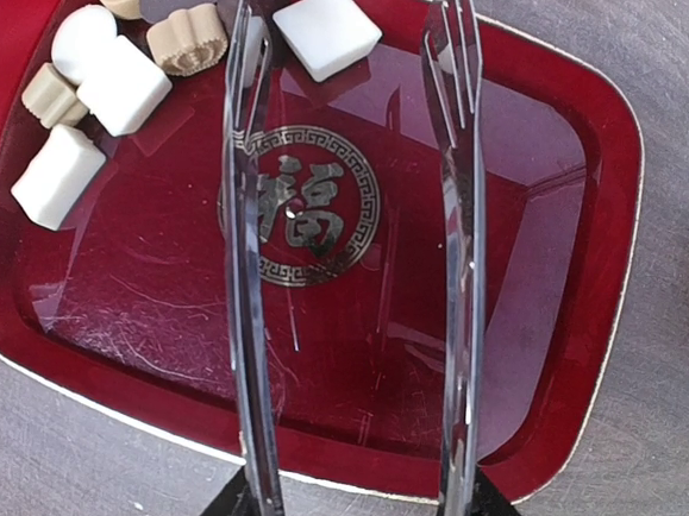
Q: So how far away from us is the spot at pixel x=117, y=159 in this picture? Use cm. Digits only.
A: 13.2
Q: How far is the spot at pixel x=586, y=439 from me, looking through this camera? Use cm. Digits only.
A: 14.1
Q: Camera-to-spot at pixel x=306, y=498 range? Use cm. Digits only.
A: 13.5
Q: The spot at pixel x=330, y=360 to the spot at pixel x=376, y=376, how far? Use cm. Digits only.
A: 1.7
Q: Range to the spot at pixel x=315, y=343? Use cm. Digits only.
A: 13.5
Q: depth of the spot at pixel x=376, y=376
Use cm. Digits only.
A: 13.5
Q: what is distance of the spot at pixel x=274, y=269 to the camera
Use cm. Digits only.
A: 13.4
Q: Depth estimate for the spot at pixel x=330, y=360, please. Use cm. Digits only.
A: 13.5
